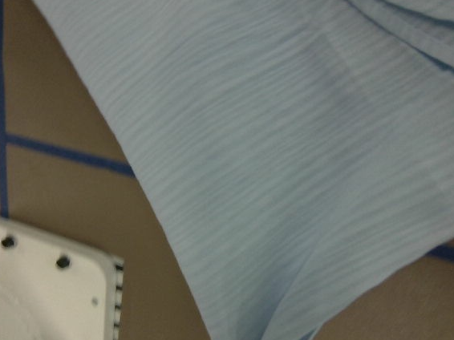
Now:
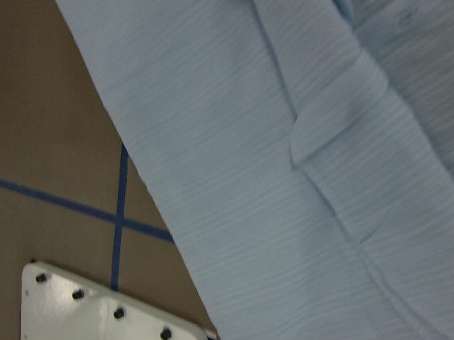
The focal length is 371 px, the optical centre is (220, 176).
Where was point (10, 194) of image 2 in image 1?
out of view
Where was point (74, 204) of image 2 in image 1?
out of view
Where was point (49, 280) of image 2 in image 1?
out of view
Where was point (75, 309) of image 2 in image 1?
out of view
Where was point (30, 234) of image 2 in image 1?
out of view
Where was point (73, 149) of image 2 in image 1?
out of view
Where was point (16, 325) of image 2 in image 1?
out of view
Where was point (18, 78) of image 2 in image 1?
out of view
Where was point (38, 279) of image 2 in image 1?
out of view
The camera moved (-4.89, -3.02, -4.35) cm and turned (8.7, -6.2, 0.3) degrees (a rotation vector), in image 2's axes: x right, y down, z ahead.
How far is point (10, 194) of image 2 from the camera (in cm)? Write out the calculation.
Match in image 1: out of view, so can't triangulate
Depth ≈ 45.8 cm
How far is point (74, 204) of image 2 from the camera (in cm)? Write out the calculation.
Match in image 1: out of view, so can't triangulate
Depth ≈ 41.3 cm
